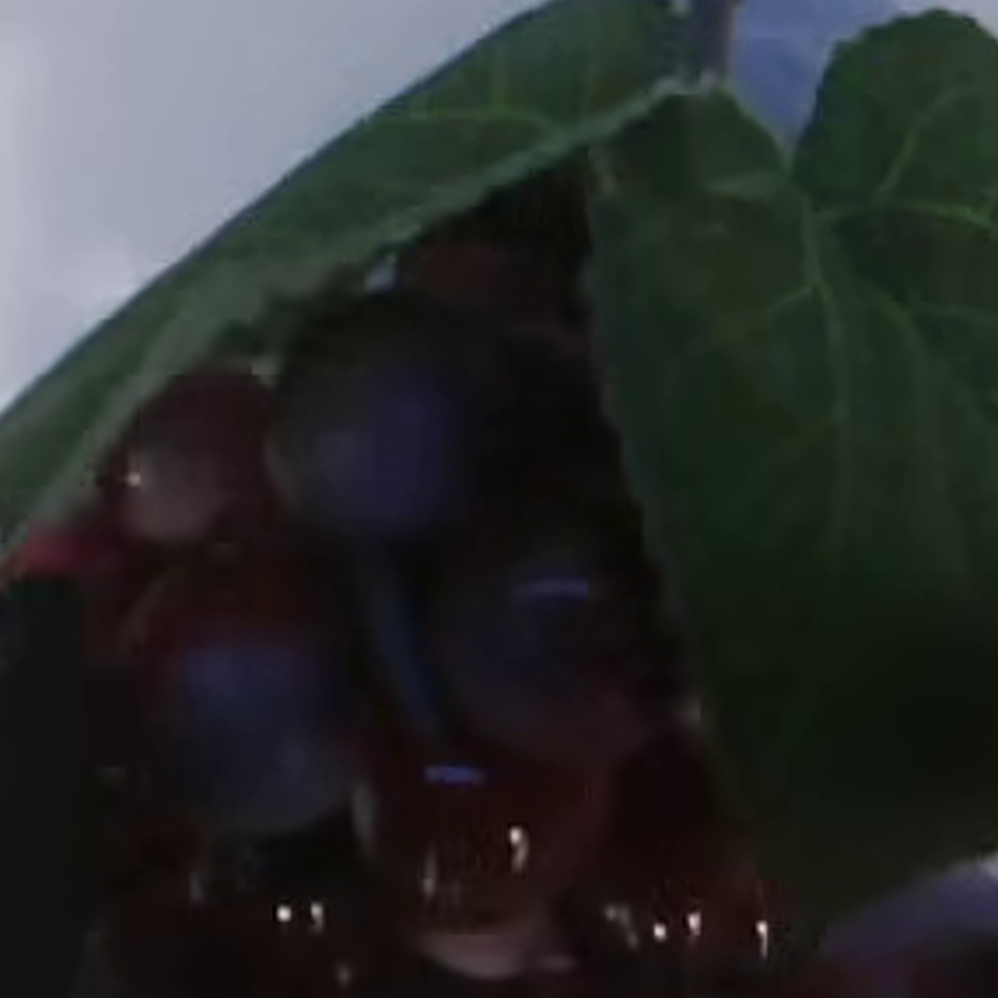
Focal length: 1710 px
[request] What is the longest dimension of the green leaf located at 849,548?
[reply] 5.3 cm
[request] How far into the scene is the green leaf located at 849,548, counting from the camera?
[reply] 10.8 cm
